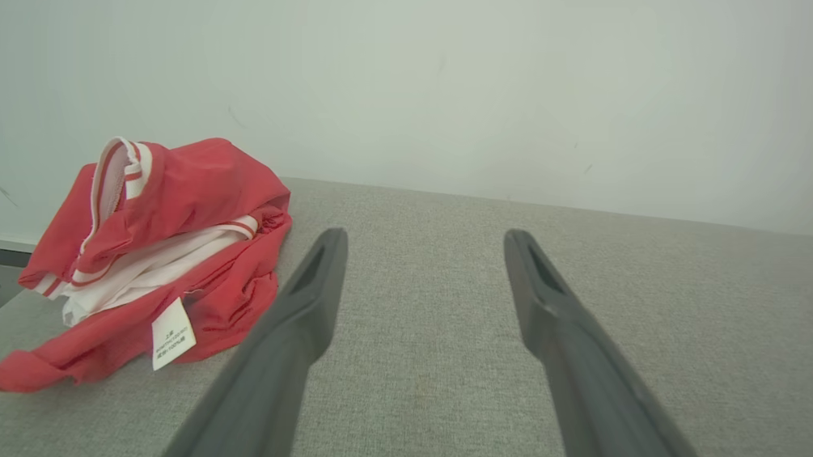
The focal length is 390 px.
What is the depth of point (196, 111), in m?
0.626
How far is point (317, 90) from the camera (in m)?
0.605
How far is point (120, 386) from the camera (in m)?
0.222
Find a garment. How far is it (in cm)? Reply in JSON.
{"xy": [146, 243], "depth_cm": 23.3}
